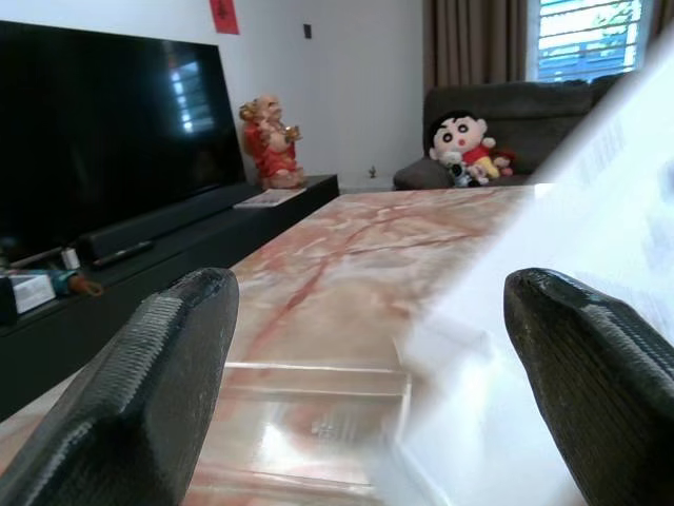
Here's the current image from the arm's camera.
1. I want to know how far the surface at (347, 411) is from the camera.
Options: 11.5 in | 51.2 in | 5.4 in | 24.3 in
11.5 in
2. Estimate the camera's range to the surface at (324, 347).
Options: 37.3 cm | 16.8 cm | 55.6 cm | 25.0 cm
37.3 cm
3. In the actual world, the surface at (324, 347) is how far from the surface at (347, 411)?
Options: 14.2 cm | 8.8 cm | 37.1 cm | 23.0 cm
8.8 cm
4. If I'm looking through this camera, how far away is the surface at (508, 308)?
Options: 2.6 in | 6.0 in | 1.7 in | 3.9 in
3.9 in
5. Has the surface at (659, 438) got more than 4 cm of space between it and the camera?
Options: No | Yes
Yes
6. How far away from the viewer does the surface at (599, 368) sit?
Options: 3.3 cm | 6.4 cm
6.4 cm
